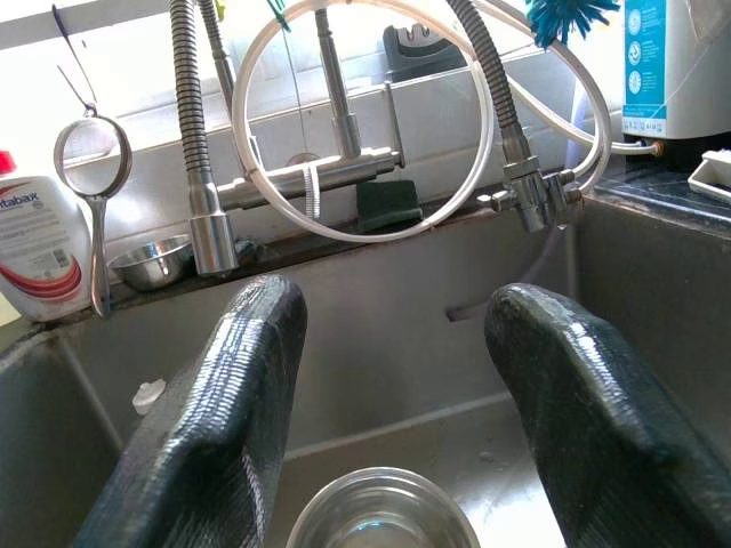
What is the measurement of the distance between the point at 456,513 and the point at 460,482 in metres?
0.095

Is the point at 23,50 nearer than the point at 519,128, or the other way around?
the point at 519,128

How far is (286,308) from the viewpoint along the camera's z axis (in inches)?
3.29

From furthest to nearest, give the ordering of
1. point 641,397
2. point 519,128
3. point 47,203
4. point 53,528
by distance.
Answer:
point 47,203
point 53,528
point 519,128
point 641,397

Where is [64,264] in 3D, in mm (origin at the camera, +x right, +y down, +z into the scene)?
(-285, -5, 425)

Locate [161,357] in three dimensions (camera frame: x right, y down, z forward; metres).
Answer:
(-0.208, 0.088, 0.458)

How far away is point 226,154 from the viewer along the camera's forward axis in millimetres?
439

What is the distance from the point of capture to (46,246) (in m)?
0.419

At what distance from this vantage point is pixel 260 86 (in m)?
0.443

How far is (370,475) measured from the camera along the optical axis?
384mm

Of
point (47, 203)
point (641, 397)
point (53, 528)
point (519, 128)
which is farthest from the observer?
point (47, 203)

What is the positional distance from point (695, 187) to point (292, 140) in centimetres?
34.7

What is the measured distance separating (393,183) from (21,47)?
38.0cm

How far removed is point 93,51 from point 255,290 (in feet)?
1.722

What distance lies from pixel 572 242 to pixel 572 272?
33 mm

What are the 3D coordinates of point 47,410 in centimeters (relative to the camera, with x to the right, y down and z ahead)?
(-28.4, 12.4, 40.2)

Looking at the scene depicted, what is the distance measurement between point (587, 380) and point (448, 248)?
403 mm

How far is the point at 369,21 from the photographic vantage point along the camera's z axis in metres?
0.504

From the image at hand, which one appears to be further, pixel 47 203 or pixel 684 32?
pixel 47 203

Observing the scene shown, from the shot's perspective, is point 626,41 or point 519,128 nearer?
point 519,128

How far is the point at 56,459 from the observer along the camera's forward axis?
396mm

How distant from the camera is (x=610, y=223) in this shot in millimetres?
398

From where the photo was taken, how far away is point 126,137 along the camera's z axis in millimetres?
435
